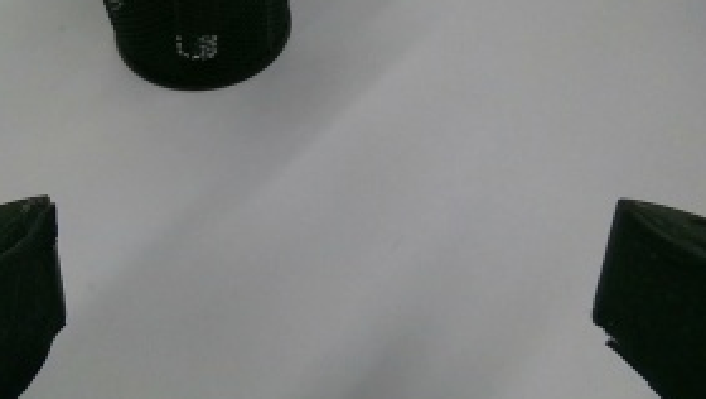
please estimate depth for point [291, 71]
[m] Approx. 0.247 meters
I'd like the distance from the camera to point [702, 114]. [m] Approx. 0.251 meters
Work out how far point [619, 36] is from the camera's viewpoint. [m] Approx. 0.274 meters
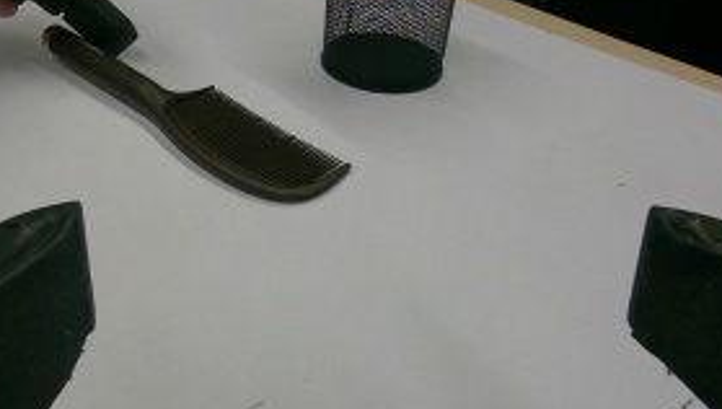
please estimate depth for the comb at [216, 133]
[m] Approx. 0.291 meters
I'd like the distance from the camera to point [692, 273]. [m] Approx. 0.080 meters
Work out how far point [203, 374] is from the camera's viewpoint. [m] Approx. 0.188 meters
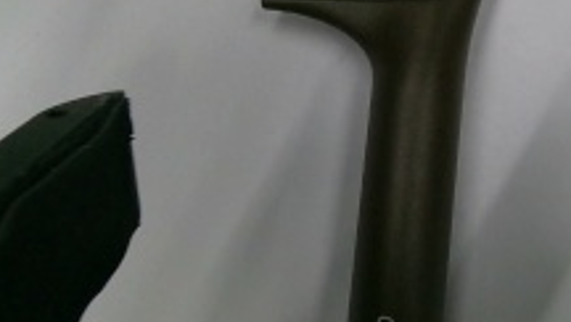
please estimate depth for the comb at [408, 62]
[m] Approx. 0.112 meters
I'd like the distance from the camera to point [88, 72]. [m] Approx. 0.141 meters
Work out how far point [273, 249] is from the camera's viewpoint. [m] Approx. 0.133 meters
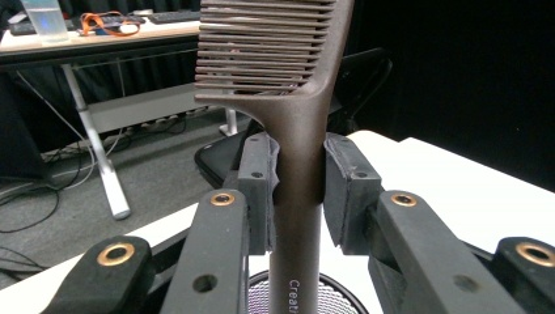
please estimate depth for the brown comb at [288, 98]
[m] Approx. 0.098 meters
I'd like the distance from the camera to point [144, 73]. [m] Approx. 1.672 meters
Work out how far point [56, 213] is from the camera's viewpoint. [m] Approx. 1.279 meters
